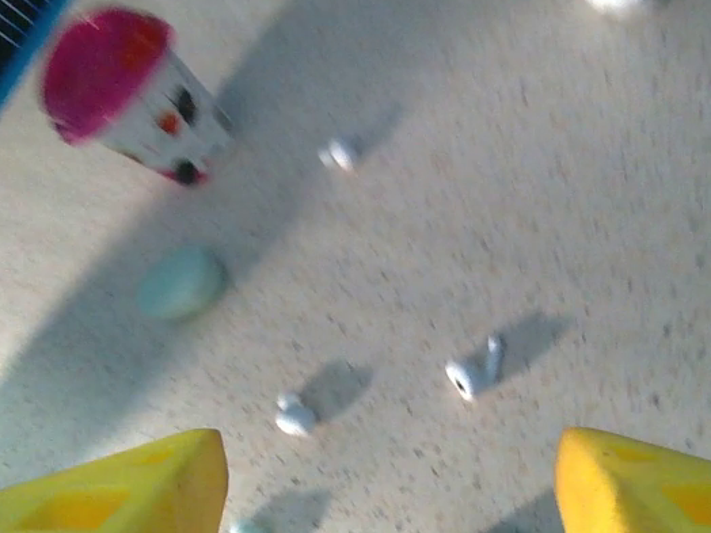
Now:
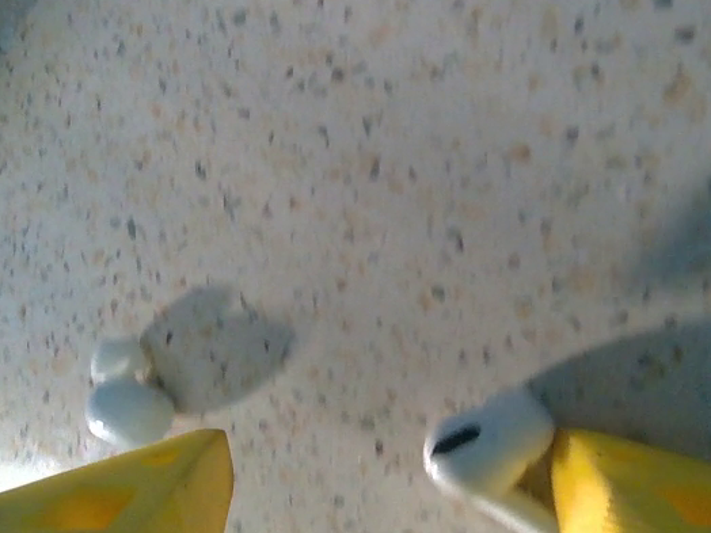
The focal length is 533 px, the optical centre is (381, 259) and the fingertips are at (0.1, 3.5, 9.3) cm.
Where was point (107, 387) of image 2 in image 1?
[289, 406]
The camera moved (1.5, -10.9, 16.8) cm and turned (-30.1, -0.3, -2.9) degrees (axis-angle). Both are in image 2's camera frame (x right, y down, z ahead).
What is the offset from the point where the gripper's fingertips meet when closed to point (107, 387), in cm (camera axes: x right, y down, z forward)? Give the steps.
In image 1: (289, 406)
Lens distortion: small
With the camera's turn undone = (289, 406) rotated by (30.1, 0.3, 2.9) degrees = (292, 115)
Disparity in y = 115 - 387 = -272 px
Pixels from centre = 115 - 259 = -144 px
Depth = (focal length × move down - pixels from centre × move ahead) / disparity = (533 × (-10.9) - (-144) × 16.8) / (-272) = (-5809.7 - (-2419.2)) / (-272) = -3390.5 / (-272) = 12.5 cm
Right of the camera = (x - centre x) × depth / focal length = (107 - 381) × 12.5 / 533 = -6.4 cm
Down from the camera = (y - centre y) × depth / focal length = (387 - 259) × 12.5 / 533 = 3.0 cm
Offset = (right, down, depth) - fingertips = (-6.4, 3.0, 12.5) - (0.1, 3.5, 9.3) = (-6.5, -0.5, 3.2) cm
Would closing now pinch that exact spot? no
